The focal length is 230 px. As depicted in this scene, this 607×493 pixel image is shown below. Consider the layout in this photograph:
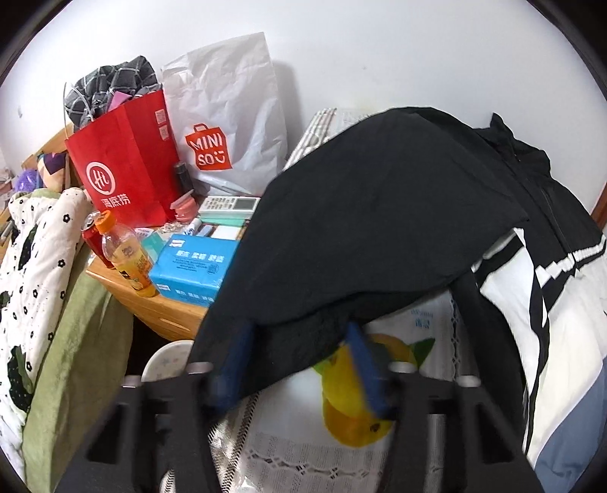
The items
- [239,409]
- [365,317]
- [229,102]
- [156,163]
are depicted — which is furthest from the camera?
[156,163]

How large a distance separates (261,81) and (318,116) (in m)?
0.13

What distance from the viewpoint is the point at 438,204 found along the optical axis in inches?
6.01

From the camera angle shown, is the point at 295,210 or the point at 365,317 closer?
the point at 365,317

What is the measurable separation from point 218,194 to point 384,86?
412 mm

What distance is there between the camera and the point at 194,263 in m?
0.30

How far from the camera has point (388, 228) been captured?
0.15 metres

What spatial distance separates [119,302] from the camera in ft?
1.63

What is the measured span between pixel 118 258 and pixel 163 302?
0.11 metres

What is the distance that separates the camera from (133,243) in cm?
27.7

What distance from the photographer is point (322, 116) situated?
342 millimetres

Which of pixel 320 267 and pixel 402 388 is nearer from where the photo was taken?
pixel 402 388

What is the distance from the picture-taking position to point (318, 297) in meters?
0.12

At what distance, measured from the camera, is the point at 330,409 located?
0.10m

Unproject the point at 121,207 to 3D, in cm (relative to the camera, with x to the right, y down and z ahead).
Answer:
(-38.2, -11.8, 38.1)

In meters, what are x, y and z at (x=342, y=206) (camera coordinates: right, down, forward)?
(0.031, -0.041, 0.166)

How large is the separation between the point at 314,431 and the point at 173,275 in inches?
10.90
